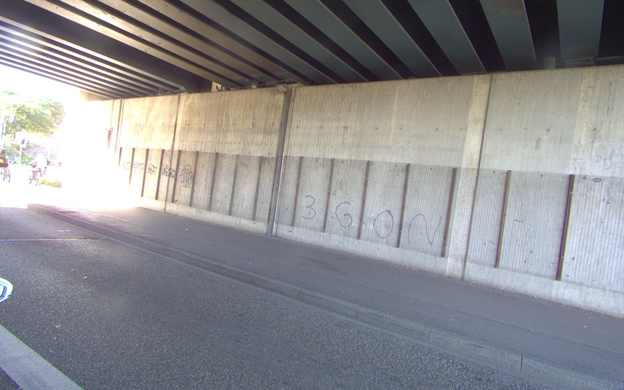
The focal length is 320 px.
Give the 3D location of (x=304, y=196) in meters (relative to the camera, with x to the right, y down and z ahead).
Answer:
(-0.25, -0.21, 9.38)

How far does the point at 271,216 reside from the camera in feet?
32.2

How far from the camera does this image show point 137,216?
1093 centimetres

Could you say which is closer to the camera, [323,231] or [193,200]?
[323,231]

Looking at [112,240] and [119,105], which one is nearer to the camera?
[112,240]

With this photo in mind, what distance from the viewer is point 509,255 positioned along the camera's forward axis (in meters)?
6.70

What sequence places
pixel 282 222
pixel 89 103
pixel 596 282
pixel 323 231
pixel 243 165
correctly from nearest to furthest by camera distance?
pixel 596 282 → pixel 323 231 → pixel 282 222 → pixel 243 165 → pixel 89 103

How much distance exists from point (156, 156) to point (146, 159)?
650 mm

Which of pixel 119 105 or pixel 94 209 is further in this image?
pixel 119 105

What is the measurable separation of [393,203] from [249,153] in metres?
5.10

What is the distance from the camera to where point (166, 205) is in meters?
12.8

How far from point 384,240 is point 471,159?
270cm

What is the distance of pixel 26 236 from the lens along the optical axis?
6.67m

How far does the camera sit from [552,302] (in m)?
6.26

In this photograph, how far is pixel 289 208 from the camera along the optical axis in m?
9.66

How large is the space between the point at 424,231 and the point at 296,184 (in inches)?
153

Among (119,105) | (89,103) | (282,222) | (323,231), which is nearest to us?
(323,231)

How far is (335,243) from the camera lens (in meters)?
8.80

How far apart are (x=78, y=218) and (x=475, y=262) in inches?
415

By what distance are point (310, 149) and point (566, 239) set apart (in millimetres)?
6279

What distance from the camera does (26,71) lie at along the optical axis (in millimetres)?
14812

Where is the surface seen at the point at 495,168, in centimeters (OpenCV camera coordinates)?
(392, -73, 690)

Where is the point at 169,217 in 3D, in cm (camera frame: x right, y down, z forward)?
(-524, 48, 1165)
